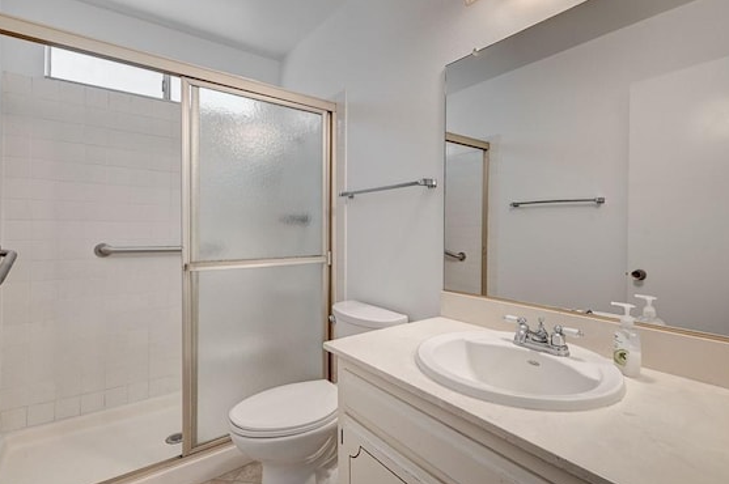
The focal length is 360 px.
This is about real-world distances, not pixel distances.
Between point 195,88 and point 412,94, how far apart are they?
1004 millimetres

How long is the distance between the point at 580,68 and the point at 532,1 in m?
0.30

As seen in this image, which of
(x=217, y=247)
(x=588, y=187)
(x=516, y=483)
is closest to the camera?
(x=516, y=483)

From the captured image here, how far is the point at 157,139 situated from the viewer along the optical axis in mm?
2377

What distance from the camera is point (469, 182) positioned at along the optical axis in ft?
4.52

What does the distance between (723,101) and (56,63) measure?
2.96 m

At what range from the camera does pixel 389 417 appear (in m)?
0.92

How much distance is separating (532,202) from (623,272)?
1.12 feet

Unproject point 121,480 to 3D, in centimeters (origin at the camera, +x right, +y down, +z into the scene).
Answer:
(-104, 102, 157)

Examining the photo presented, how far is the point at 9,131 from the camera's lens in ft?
6.30

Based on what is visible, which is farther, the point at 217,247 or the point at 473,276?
the point at 217,247

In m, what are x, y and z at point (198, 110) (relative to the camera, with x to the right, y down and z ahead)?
(-0.77, -0.61, 1.67)

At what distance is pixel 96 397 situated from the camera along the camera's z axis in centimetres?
220

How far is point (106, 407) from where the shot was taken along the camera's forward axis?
87.4 inches

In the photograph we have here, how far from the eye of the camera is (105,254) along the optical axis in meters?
2.20

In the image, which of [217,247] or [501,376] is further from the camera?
[217,247]

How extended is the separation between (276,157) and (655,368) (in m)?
1.75

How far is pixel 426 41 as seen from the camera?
1.54 m

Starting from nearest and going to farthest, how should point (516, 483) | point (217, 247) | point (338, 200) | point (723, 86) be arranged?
1. point (516, 483)
2. point (723, 86)
3. point (217, 247)
4. point (338, 200)

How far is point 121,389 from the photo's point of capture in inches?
89.6

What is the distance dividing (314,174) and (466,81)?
100cm

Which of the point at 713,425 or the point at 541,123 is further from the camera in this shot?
the point at 541,123

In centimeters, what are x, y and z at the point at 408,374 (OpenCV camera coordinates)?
(11, 32, 88)
